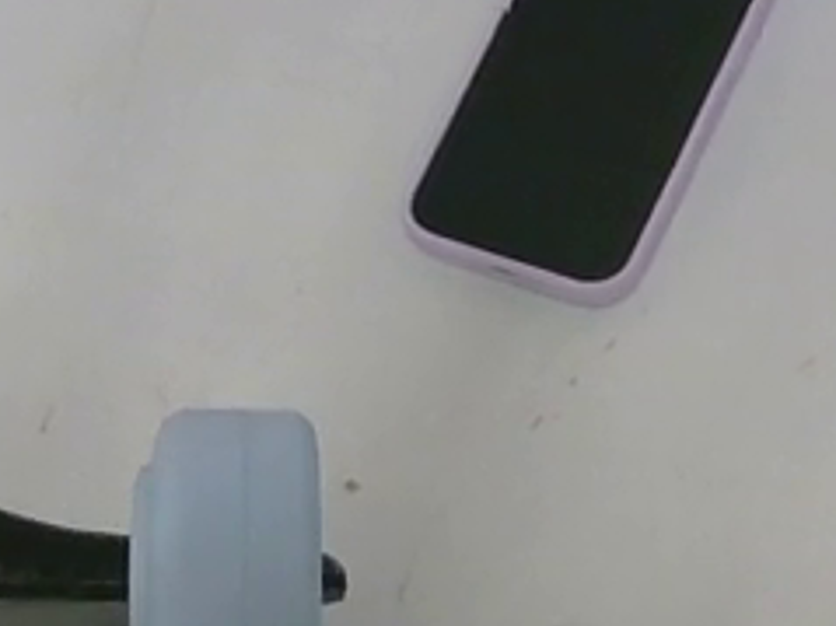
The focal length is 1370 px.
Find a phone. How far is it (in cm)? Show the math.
Location: (554, 183)
Edges: (501, 18), (713, 118)
Size in pixels = sqrt((713 - 501)^2 + (118 - 18)^2) = 234 px
Actual size ≈ 7.4 cm
Distance from the camera = focal length * actual size / size in pixels = 1370 * 7.4 / 234 = 43.3 cm
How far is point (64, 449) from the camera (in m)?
0.437
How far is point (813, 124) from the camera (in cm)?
39.8
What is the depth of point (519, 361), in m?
0.403
